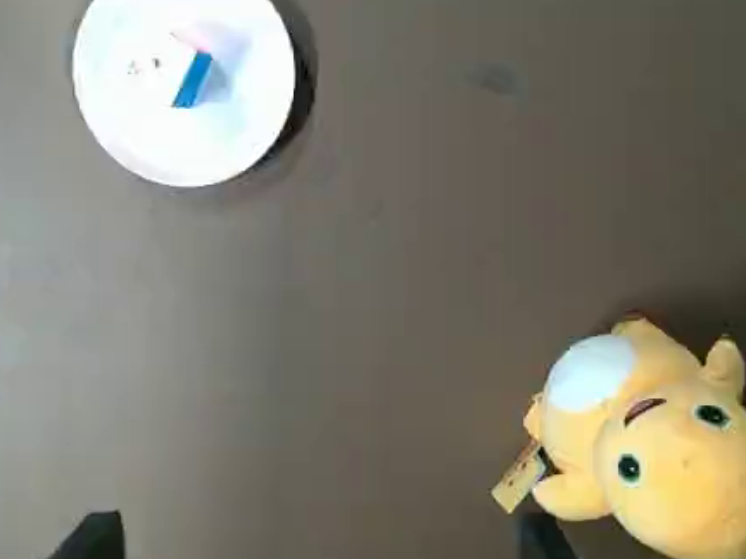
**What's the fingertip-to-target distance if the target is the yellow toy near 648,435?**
326mm.

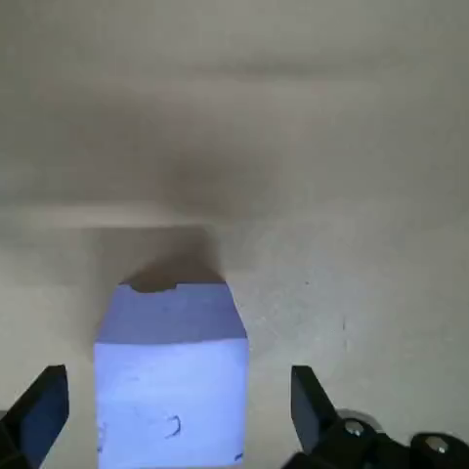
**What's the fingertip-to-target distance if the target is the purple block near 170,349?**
26mm.

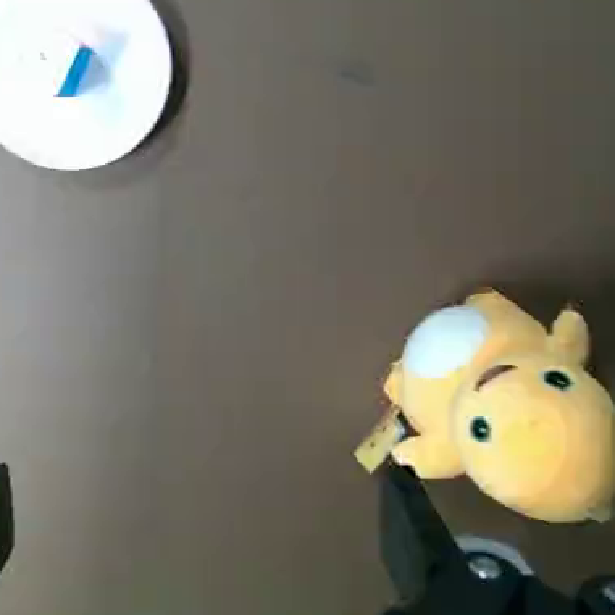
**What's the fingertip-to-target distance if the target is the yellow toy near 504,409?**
324mm.

